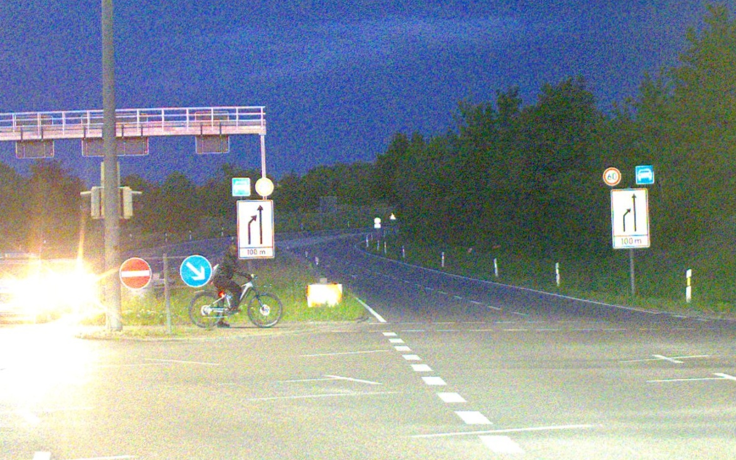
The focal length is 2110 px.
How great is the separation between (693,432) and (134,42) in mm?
24859

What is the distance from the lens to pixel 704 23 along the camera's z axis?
235 feet

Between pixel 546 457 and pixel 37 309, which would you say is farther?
pixel 37 309

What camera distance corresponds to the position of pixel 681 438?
59.9 ft

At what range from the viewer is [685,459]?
53.7 feet

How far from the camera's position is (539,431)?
1905cm

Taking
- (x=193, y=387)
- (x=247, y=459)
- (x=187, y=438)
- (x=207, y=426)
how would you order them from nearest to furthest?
(x=247, y=459)
(x=187, y=438)
(x=207, y=426)
(x=193, y=387)

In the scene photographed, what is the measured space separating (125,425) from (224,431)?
3.93ft

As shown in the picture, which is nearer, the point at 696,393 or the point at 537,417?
the point at 537,417

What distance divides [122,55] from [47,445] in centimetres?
2491

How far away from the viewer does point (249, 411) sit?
70.8 ft

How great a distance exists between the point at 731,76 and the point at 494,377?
45.5 m

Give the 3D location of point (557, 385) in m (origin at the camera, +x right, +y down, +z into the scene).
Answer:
(2.29, 1.86, 25.56)

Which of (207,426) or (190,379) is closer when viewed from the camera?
(207,426)

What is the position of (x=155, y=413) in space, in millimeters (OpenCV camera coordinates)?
(-2145, 1840, 21278)

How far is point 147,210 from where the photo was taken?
4195 centimetres

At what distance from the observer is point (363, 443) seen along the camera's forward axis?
17762 millimetres

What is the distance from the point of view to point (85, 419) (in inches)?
801

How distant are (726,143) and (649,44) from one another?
4.96m

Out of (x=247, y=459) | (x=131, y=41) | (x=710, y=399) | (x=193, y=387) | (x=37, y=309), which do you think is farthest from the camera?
(x=37, y=309)

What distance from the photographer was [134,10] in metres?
42.3

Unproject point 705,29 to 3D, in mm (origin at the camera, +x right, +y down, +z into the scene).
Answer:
(11324, -6667, 71312)

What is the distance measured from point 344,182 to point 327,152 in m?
1.23
